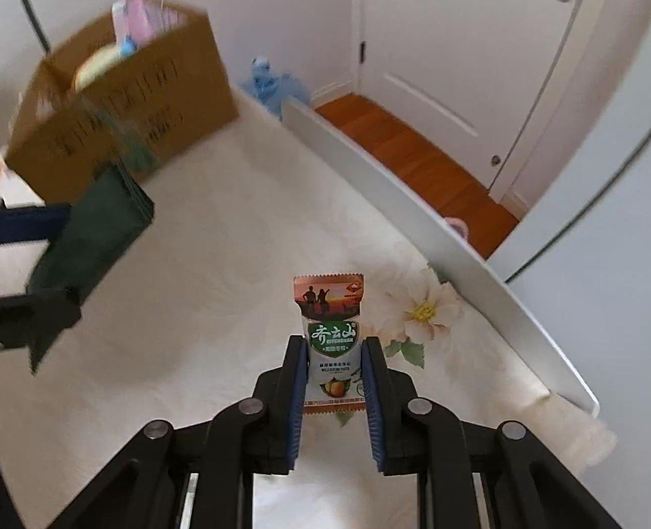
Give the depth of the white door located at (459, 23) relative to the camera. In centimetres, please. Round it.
69 centimetres.

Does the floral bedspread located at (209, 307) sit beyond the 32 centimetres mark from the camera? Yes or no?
No.

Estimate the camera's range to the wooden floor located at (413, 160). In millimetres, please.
1160 millimetres.

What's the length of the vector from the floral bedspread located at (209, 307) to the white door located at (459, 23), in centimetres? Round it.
105 centimetres.

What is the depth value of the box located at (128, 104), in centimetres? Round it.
15 centimetres.

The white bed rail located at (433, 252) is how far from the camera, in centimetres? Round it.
16 centimetres.

